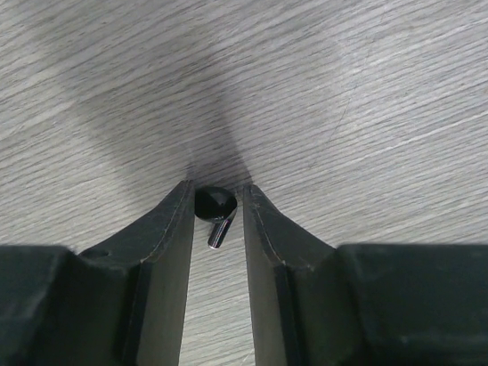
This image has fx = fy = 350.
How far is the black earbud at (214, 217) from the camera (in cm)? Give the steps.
Real size ≈ 1.5 cm
Edges: (199, 217), (233, 217)
Size in the image = 233 − 199 = 34 px
Distance from the camera = focal length × real size / size in the image = 350 × 1.5 / 34 = 15.4 cm
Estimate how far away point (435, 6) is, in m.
0.12
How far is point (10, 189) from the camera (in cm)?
15.1
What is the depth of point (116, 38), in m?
0.13
